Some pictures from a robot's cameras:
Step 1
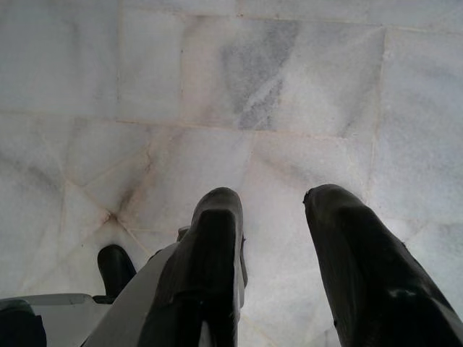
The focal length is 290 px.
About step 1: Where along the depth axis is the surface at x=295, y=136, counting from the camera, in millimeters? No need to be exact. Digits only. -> 646
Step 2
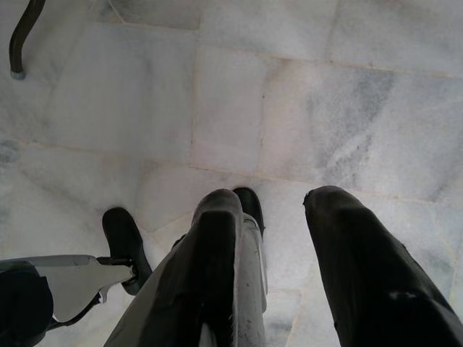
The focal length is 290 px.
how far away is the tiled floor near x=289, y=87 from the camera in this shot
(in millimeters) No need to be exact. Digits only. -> 620
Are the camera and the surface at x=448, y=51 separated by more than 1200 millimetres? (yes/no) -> No
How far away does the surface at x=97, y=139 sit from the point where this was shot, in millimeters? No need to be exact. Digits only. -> 662
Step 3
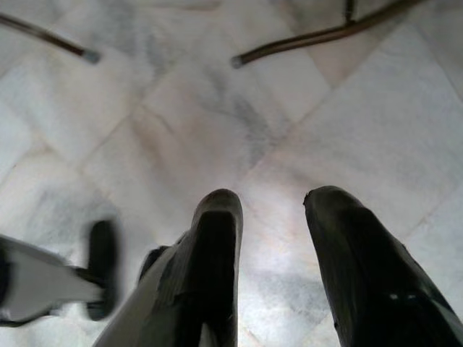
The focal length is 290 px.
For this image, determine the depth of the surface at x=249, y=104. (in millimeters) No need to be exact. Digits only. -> 656
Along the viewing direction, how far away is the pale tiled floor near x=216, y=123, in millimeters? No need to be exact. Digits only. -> 656
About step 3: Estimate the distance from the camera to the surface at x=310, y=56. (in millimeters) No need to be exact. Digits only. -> 656
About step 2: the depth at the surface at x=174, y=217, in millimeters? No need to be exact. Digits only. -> 652
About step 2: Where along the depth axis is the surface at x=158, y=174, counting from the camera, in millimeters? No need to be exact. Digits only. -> 652
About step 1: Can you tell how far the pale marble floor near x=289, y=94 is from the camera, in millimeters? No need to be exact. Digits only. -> 650
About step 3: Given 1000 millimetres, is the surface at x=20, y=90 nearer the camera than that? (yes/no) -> Yes
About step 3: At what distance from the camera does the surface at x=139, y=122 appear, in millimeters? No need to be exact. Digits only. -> 662
